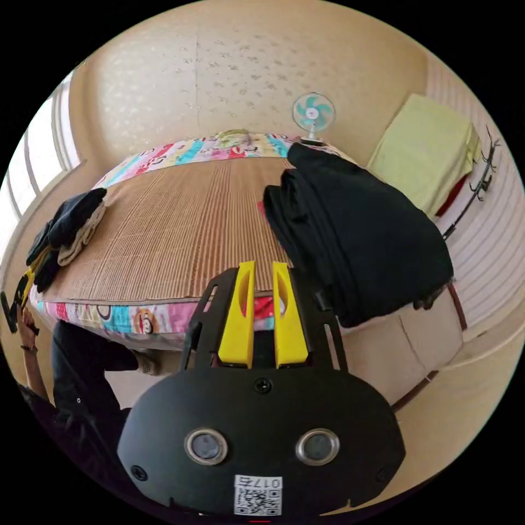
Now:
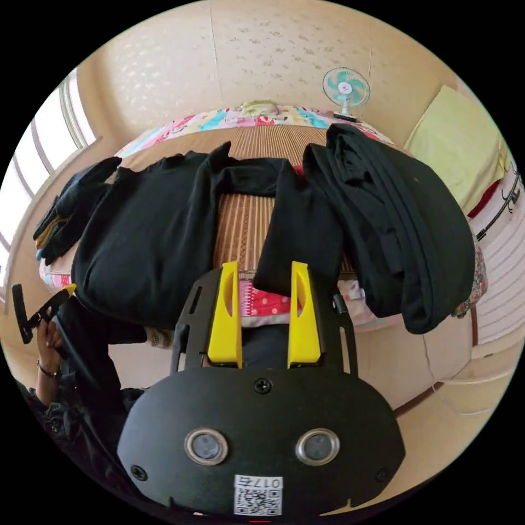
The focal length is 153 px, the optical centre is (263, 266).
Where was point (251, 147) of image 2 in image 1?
[223, 184]
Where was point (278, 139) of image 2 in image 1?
[247, 173]
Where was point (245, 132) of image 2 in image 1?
[218, 167]
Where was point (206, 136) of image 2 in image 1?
[183, 171]
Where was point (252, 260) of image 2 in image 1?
hidden
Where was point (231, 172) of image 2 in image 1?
moved
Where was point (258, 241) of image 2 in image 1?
hidden
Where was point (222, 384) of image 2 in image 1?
on the gripper
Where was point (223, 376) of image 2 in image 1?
on the gripper
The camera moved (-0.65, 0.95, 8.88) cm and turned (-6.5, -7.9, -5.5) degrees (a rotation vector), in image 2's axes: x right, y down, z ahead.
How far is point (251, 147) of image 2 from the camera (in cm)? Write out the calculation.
Same point in image 1: (223, 184)
Lens distortion: too large to triangulate
Estimated depth ≈ 41.5 cm
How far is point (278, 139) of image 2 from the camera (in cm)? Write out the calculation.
Same point in image 1: (247, 173)
Lens distortion: too large to triangulate
Estimated depth ≈ 45.1 cm
